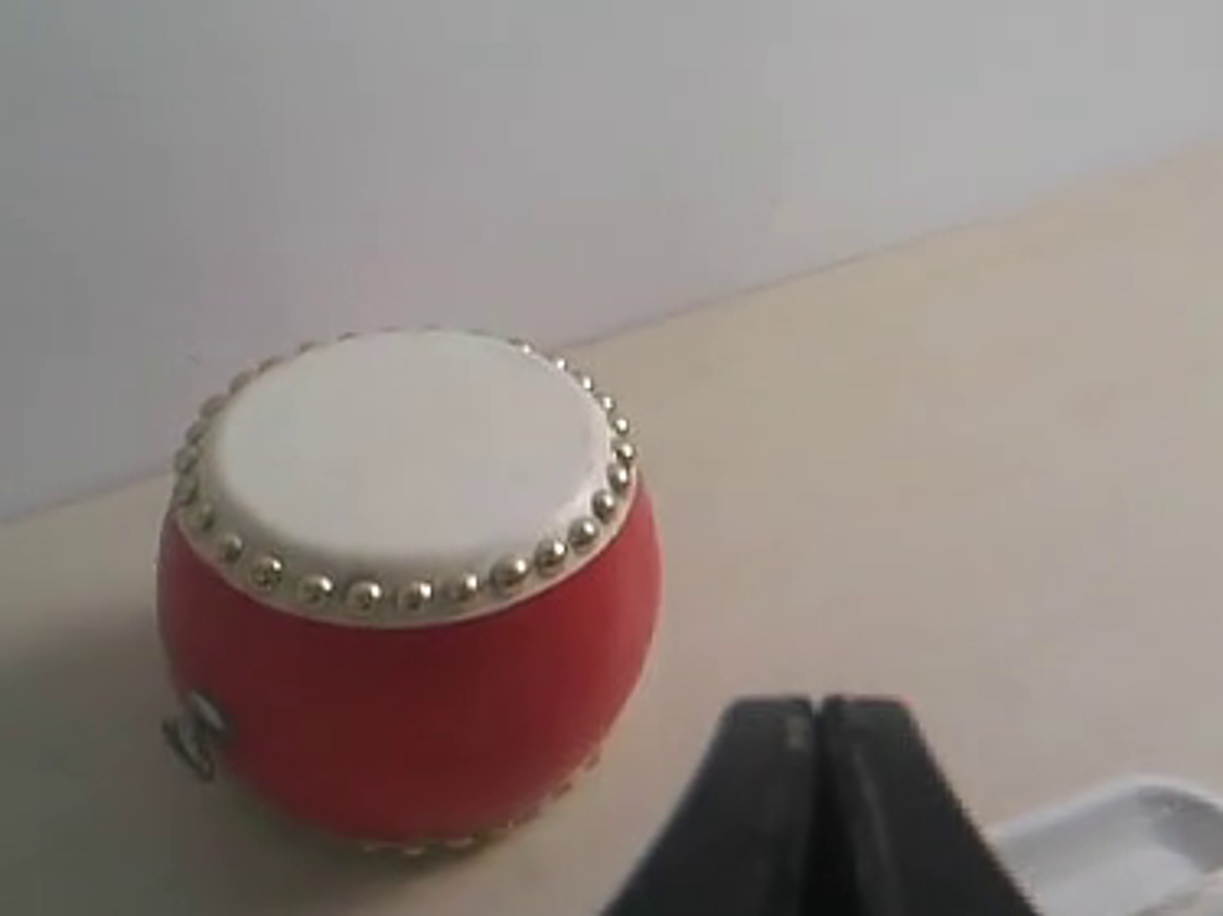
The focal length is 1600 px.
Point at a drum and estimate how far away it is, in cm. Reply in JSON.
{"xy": [406, 581], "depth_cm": 40.5}
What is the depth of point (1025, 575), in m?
0.587
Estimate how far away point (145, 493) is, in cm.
57.6
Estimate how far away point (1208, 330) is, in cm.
73.8
